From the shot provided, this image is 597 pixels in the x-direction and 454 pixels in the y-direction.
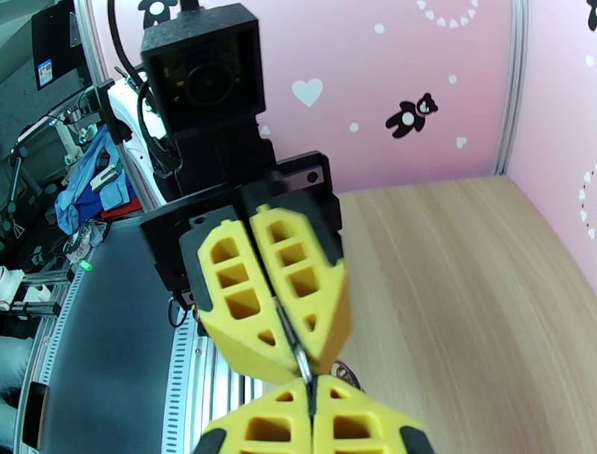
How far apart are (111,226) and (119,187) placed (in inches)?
4.55

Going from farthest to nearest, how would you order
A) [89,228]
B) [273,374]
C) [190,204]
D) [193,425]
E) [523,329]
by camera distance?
1. [89,228]
2. [523,329]
3. [193,425]
4. [190,204]
5. [273,374]

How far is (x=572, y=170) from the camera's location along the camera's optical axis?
0.508 m

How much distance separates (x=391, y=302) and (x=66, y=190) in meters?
0.986

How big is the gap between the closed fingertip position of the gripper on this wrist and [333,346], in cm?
1.6

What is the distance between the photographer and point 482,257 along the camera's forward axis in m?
0.562

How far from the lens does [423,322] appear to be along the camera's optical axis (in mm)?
481

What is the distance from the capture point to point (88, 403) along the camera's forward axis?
0.388m

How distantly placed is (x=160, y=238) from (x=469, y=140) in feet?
2.753

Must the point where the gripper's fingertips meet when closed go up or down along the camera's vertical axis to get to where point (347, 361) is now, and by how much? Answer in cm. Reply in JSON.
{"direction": "down", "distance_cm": 14.0}

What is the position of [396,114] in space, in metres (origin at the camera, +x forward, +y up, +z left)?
(0.694, 0.291, -0.206)

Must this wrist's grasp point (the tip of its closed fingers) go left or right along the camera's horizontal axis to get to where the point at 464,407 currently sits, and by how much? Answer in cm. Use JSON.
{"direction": "right", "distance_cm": 22.2}

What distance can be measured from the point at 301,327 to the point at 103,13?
76.2 centimetres

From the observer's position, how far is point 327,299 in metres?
0.100

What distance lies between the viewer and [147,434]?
362mm

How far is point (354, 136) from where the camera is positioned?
2.374 feet

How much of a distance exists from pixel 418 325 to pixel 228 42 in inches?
19.16

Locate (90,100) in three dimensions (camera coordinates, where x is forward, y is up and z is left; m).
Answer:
(0.653, 0.389, 0.630)

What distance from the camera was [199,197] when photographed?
137 millimetres

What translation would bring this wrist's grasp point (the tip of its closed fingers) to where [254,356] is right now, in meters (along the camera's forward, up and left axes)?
(0.005, 0.010, 0.020)

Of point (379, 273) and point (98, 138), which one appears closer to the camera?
point (379, 273)

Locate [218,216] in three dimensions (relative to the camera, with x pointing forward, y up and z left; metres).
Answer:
(0.127, 0.008, 0.038)

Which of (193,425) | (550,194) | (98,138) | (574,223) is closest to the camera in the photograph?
(193,425)

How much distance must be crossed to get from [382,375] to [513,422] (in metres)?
0.233

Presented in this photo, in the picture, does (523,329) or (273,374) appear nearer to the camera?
(273,374)

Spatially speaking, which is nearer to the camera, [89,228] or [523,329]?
[523,329]

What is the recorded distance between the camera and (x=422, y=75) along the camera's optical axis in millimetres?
630
